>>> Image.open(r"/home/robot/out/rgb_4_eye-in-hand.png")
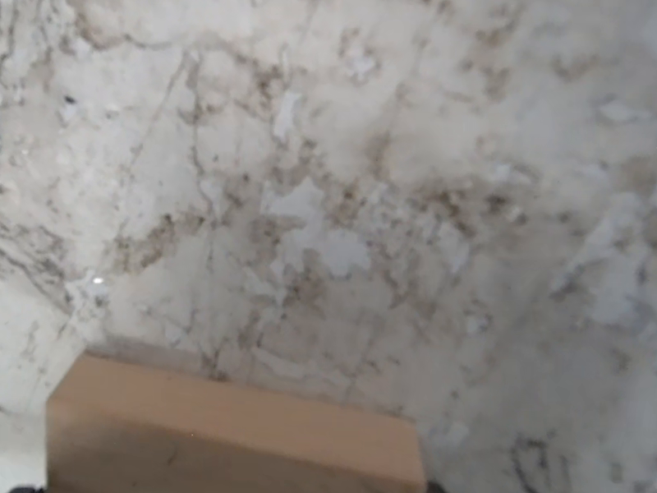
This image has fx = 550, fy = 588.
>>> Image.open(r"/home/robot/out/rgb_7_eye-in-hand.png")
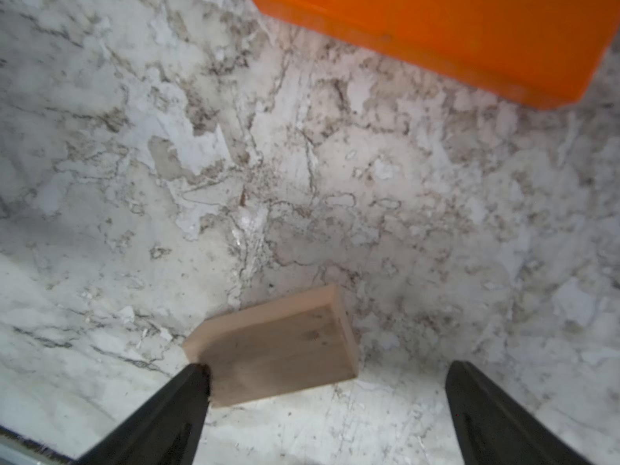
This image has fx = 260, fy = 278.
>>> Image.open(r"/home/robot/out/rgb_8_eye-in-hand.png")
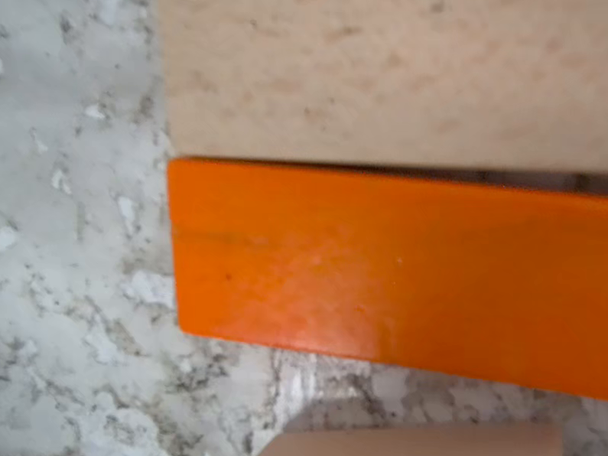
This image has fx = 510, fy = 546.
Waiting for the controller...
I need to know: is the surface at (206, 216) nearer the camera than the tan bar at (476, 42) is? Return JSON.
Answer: {"answer": false}
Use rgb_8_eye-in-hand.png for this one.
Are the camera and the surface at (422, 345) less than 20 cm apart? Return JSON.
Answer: {"answer": true}
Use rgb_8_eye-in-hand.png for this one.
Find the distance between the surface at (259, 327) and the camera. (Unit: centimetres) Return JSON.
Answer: {"answer_cm": 9.1}
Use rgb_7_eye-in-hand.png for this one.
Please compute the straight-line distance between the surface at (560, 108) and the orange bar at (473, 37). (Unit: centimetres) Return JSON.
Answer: {"answer_cm": 3.7}
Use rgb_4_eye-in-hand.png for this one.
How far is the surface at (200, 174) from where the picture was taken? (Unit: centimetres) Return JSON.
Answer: {"answer_cm": 8.4}
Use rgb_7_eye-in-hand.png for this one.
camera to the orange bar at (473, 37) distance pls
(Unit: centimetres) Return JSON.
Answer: {"answer_cm": 6.0}
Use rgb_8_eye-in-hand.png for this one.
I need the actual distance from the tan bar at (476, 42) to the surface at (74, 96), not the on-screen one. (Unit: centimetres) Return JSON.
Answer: {"answer_cm": 8.0}
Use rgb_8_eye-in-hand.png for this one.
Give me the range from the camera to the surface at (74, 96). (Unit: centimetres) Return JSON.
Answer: {"answer_cm": 11.7}
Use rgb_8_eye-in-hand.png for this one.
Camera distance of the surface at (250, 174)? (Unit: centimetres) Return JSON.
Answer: {"answer_cm": 8.8}
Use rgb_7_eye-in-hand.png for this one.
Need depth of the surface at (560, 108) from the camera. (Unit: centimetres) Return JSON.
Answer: {"answer_cm": 7.3}
